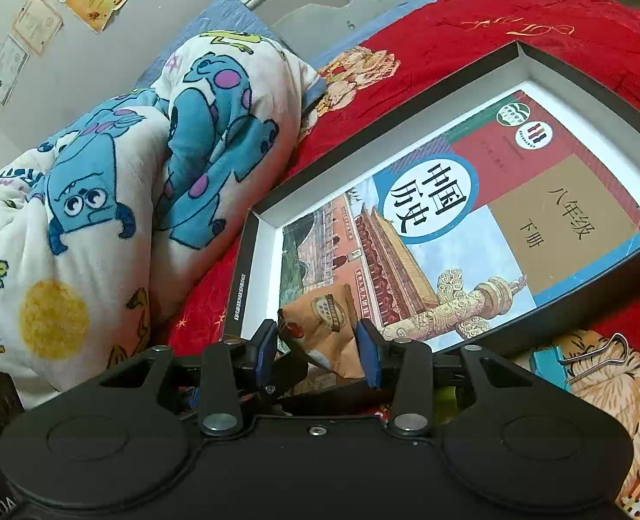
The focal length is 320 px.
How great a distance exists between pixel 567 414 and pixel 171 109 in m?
0.505

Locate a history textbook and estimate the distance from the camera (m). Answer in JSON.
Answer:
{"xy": [472, 218], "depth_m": 0.189}

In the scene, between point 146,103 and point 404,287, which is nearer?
point 404,287

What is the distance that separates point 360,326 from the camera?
0.125 metres

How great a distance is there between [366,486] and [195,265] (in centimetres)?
40.3

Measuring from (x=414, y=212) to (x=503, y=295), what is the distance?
0.323 ft

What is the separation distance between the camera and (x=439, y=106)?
24.7 cm

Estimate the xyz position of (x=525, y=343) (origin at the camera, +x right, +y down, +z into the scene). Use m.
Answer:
(0.089, 0.037, 0.118)

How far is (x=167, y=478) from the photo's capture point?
0.127 ft

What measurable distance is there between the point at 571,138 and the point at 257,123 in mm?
345

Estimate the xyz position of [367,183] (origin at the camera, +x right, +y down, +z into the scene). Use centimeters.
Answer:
(4.2, -6.8, 28.0)

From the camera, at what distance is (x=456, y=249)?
186mm

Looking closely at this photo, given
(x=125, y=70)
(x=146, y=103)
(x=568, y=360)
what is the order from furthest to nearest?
1. (x=125, y=70)
2. (x=146, y=103)
3. (x=568, y=360)

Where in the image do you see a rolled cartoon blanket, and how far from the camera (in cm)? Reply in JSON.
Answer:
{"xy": [123, 192], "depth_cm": 32.7}

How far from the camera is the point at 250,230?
0.327 m

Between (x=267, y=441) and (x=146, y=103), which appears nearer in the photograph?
(x=267, y=441)

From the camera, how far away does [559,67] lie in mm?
156

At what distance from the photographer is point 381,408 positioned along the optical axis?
144 millimetres

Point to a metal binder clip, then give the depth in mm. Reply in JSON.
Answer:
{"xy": [548, 366], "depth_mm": 111}

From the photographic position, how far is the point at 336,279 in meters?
0.245
